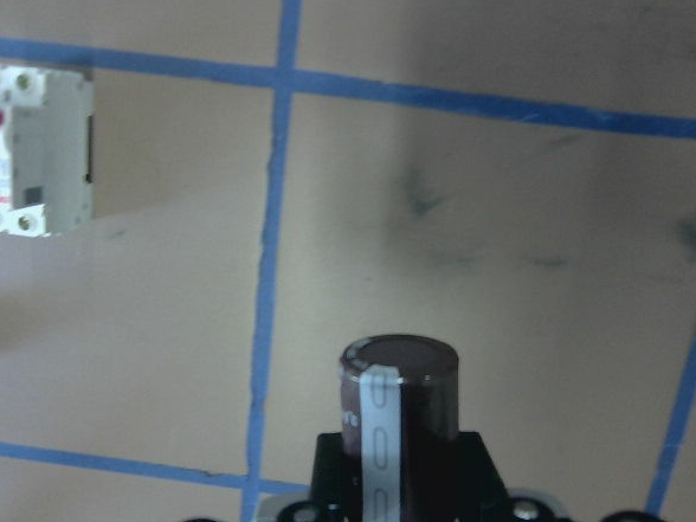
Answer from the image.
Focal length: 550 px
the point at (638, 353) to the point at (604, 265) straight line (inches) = 2.2
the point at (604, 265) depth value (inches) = 11.4
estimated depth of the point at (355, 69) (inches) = 10.9
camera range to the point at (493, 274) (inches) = 11.7
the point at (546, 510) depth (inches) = 4.4
